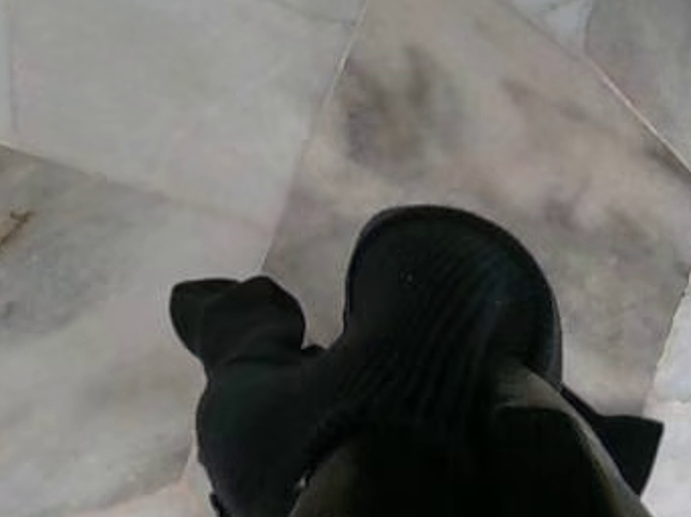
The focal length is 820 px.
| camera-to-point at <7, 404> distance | 0.618 m |
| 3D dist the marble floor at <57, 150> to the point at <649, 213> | 0.471 m |
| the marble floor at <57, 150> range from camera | 0.656 m |
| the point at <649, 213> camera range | 0.658 m |
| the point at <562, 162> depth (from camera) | 0.662 m |
